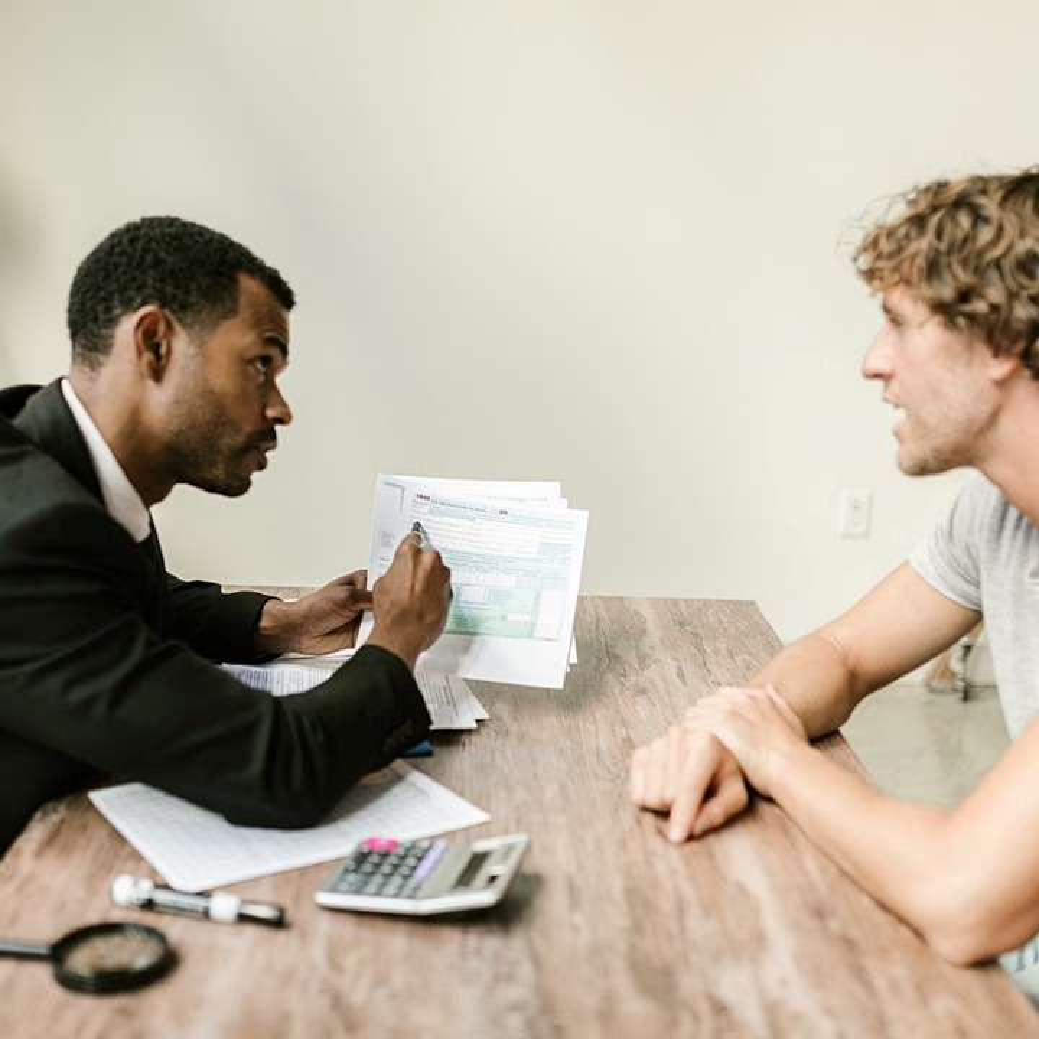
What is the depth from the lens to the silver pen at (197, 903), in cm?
100.4
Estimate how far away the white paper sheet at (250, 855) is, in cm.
116.8
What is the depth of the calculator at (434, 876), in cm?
103.3
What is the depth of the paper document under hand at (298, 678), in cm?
154.5
